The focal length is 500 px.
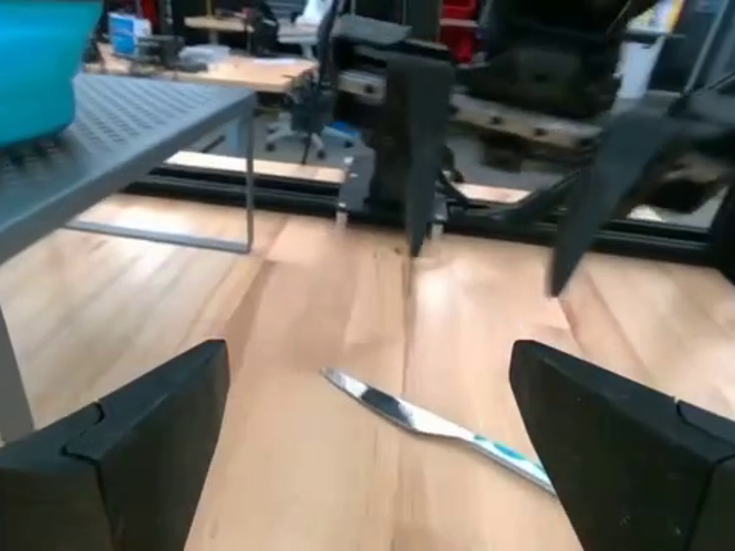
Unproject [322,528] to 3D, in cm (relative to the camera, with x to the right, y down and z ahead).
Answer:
(-2.3, 12.6, 24.3)

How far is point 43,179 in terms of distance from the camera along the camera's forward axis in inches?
7.89

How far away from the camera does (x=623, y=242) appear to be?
56.7 centimetres

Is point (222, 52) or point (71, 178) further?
point (222, 52)

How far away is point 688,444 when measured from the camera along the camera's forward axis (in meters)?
0.07

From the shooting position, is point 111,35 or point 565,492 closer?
point 565,492

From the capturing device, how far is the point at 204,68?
69.67 inches

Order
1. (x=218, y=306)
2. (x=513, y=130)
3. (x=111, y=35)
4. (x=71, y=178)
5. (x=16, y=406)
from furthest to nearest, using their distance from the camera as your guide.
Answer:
(x=111, y=35), (x=218, y=306), (x=513, y=130), (x=71, y=178), (x=16, y=406)

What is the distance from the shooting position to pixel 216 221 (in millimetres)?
535

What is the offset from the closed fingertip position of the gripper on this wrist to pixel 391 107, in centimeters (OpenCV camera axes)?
(0.9, -9.5, 11.2)

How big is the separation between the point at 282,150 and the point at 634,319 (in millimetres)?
3213

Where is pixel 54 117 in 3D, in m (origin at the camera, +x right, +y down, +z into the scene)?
(-0.150, -0.076, 0.225)

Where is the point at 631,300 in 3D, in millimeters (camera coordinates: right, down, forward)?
(247, 24, 483)

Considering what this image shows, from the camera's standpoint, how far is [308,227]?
0.55 metres

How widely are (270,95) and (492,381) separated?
158.1 centimetres

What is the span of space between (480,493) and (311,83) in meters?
1.98

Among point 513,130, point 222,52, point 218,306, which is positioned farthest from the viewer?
point 222,52

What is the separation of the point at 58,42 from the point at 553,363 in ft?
0.76

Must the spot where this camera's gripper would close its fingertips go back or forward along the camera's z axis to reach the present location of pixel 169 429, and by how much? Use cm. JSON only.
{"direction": "back", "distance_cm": 3.6}

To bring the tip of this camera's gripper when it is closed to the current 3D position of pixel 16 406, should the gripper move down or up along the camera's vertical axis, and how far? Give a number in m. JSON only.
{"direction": "down", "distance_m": 0.031}

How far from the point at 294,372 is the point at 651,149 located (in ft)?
0.79

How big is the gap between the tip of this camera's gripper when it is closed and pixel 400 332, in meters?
0.29

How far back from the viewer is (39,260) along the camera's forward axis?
42.7cm

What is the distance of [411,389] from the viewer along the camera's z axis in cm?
34.1

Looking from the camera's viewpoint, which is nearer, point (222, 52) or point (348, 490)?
point (348, 490)

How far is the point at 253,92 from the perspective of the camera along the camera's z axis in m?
0.41

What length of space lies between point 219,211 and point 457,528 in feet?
1.40
